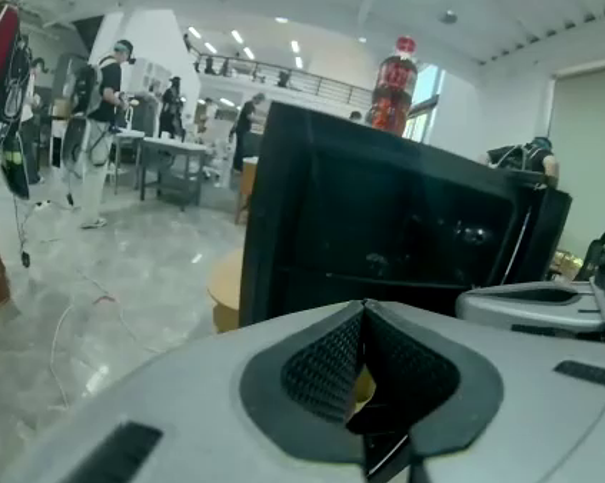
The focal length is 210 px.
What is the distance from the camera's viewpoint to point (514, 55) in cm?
107.5

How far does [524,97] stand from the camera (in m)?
1.161

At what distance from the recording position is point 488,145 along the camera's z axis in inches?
69.66

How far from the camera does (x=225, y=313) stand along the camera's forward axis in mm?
781

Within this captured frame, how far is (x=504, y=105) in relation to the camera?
1.437m

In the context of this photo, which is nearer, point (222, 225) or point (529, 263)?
point (529, 263)

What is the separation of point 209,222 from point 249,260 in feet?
7.650

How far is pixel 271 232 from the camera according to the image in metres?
0.232

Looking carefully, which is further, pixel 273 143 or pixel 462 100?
pixel 462 100

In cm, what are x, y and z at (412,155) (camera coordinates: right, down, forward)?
(11.4, -8.9, 19.5)

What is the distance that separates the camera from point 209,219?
243.3 cm

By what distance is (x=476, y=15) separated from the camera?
0.902 m

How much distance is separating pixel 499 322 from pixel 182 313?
145.5 cm

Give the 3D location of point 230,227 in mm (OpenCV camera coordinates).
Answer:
(-762, -129, 2341)

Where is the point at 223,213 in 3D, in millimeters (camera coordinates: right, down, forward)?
(-956, -313, 2631)

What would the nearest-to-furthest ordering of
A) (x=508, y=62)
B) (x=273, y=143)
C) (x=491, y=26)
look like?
(x=273, y=143), (x=491, y=26), (x=508, y=62)

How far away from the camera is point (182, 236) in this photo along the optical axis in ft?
6.548

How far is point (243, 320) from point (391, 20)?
3.097m

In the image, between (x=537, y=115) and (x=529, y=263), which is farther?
(x=537, y=115)

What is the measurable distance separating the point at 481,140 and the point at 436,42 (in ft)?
4.652

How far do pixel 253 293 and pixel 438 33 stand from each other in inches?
123.59

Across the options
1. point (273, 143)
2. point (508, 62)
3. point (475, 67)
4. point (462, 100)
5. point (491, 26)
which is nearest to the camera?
point (273, 143)

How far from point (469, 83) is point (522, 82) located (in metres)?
0.832
